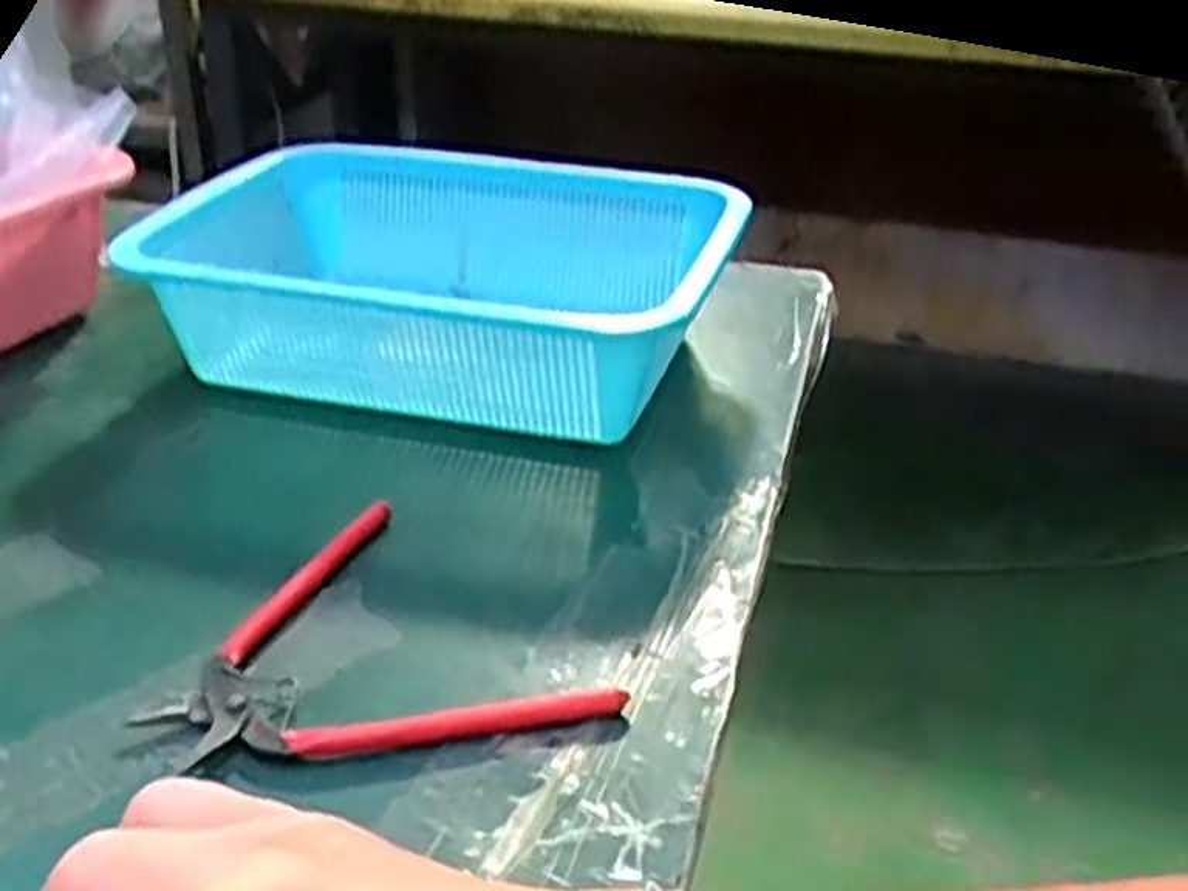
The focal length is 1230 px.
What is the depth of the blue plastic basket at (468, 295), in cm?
59.4
